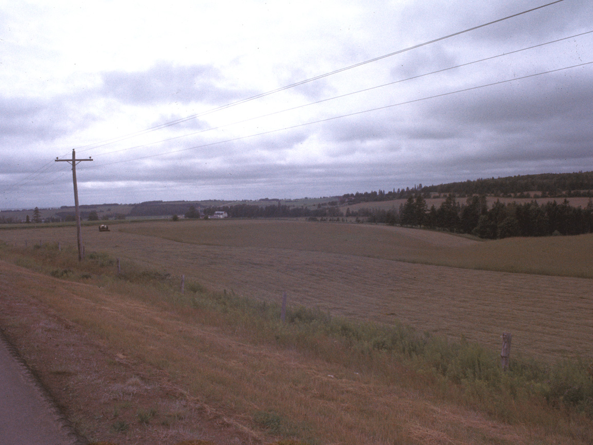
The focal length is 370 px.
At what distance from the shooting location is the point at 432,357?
9630mm

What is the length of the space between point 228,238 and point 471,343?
60231 millimetres

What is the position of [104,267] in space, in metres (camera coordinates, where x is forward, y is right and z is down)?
(27.24, -13.97, 3.33)

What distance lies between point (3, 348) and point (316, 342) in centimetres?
727

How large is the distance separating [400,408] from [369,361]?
130 inches

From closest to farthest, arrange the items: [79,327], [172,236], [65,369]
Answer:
[65,369]
[79,327]
[172,236]

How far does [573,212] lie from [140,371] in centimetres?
7515

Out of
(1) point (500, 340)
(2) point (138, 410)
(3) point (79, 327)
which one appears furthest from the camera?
(1) point (500, 340)

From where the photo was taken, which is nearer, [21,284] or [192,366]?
[192,366]

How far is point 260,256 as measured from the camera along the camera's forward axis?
46456 millimetres

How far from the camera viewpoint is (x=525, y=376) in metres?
8.40

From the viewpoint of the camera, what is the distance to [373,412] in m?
6.03

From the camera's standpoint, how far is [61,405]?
505 centimetres

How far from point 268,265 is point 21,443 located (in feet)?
117

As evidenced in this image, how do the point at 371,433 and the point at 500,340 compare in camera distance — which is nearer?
the point at 371,433

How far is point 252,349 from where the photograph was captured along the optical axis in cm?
955

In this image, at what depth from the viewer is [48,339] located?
7734 millimetres

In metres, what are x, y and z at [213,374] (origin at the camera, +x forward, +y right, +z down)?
(6.66, -1.49, 2.74)

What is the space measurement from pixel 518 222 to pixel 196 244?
205 feet

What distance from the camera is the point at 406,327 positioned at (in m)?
13.0

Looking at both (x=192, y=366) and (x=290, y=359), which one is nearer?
(x=192, y=366)

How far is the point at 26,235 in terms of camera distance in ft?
230

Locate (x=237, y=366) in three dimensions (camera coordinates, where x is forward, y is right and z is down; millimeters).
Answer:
(7672, -1221, 2977)
